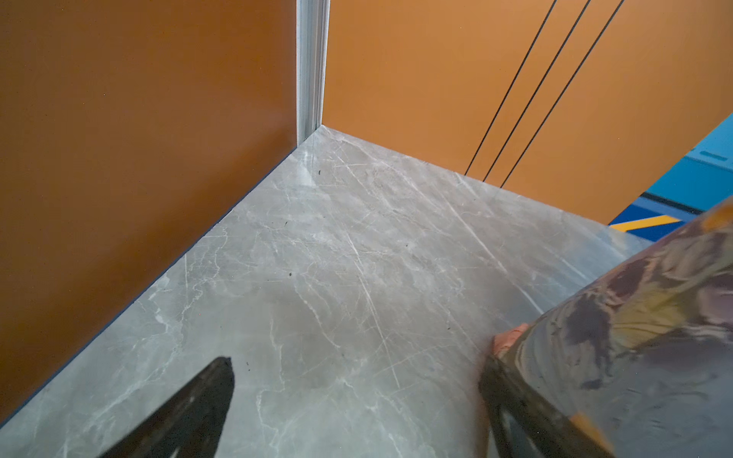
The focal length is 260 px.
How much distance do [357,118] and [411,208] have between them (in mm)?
226

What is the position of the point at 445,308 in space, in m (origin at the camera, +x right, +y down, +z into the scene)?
(0.106, 0.096, 0.312)

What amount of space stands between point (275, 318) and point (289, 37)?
39.4cm

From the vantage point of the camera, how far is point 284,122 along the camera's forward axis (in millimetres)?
468

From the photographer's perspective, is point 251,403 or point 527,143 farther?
point 527,143

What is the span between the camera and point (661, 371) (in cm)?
11.4

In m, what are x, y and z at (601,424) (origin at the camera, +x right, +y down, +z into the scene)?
(0.121, 0.093, 0.128)

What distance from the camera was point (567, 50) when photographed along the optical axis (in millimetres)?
368

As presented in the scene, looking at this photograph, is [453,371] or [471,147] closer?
[453,371]

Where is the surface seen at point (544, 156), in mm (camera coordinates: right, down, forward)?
(334, -115, 459)

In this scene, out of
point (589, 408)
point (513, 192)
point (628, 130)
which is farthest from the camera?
point (513, 192)

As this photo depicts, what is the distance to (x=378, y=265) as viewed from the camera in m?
0.339

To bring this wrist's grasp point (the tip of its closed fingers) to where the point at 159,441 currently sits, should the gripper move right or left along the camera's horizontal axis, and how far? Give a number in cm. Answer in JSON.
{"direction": "left", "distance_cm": 4.7}

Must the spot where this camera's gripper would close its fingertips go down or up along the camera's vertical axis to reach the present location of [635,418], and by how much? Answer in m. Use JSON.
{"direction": "down", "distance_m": 0.031}

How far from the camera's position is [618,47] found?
1.149 feet

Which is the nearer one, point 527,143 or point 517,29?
point 517,29

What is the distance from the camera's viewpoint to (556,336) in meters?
0.176

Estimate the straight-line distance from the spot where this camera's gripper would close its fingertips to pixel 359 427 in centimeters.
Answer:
16.9

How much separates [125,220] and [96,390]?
137 millimetres

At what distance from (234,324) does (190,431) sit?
205 mm

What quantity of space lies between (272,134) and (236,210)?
0.151m

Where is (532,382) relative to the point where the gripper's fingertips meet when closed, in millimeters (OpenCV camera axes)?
(121, 50, 82)

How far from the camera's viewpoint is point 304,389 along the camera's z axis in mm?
233

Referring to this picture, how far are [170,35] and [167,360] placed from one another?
27.7cm

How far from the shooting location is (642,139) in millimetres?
400

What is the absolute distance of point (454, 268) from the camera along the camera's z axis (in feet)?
1.175

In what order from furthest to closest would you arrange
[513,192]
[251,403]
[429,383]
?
[513,192], [429,383], [251,403]
